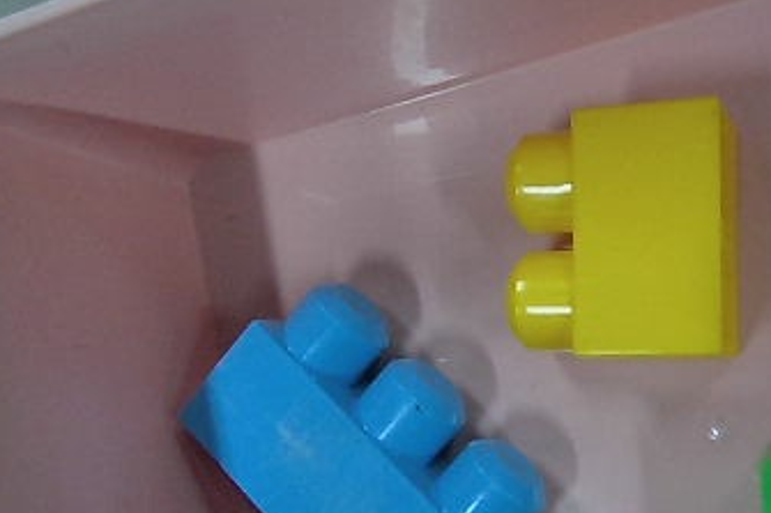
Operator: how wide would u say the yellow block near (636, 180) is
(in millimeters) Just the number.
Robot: 56
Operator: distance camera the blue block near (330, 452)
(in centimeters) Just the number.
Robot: 28.4
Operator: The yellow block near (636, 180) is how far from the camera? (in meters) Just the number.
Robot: 0.263
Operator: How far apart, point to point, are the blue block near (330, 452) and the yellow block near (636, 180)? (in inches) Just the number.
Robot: 4.2
